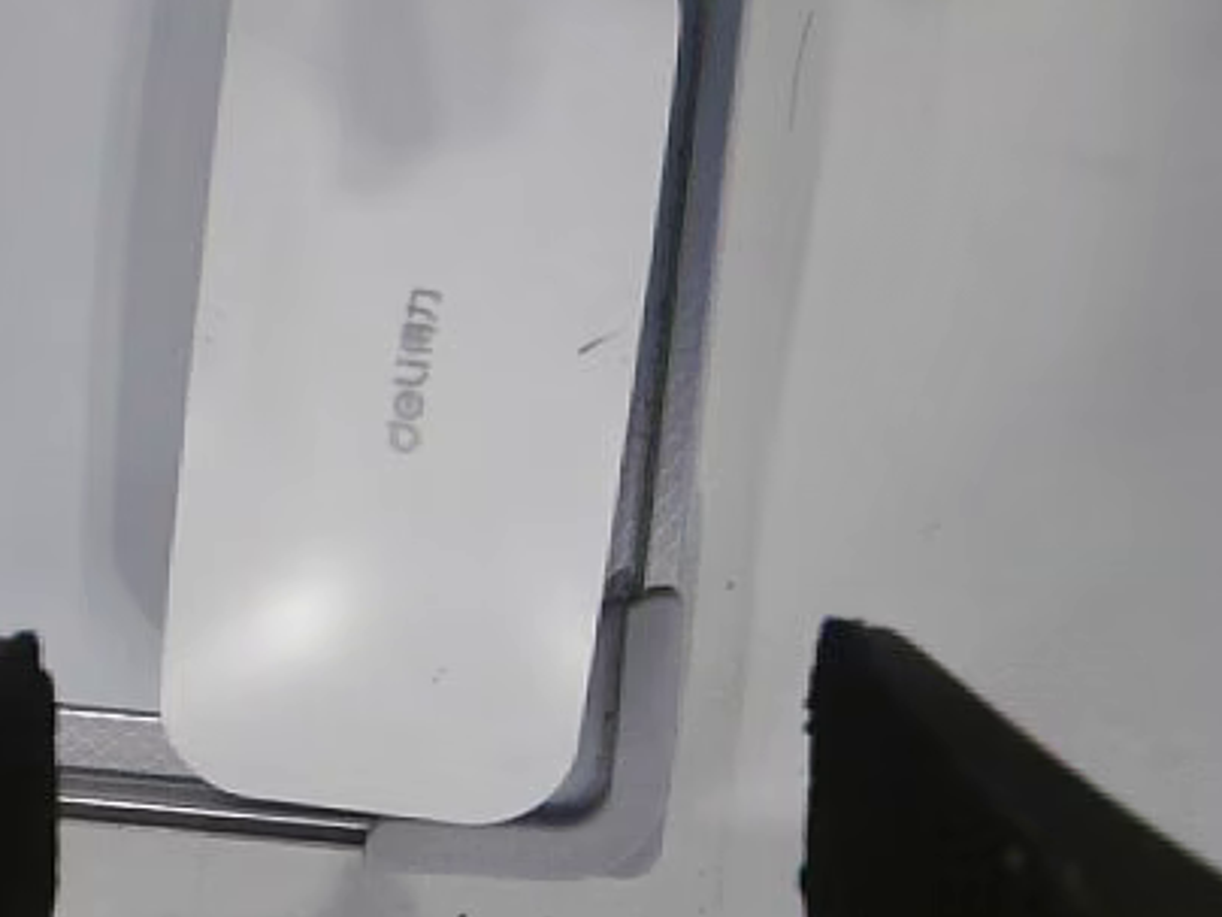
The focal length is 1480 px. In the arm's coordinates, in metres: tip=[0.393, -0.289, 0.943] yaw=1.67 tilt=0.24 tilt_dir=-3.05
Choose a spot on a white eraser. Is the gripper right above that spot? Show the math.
White eraser: at (418, 382)
Going straight down, the gripper lands at: (411, 480)
Offset right in the image ≈ 0.001 m
Offset up in the image ≈ 0.014 m
Image right, in the arm's axes = (cos(yaw), sin(yaw)) = (cos(1.67), sin(1.67)) = (-0.099, 0.995)
Image up, in the arm's axes = (-sin(yaw), cos(yaw)) = (-0.995, -0.099)
Move = offset right * image right + offset up * image up = 0.001 * (-0.099, 0.995) + 0.014 * (-0.995, -0.099) = (-0.014, 0.000) m
Target = tip + move = (0.393, -0.289) + (-0.014, 0.000) = (0.379, -0.289) m
Length of the move = sqrt((-0.014)^2 + 0.000^2) = 0.014 m
Lined up (within 0.02 m)? 0.014 < 0.02, so yes
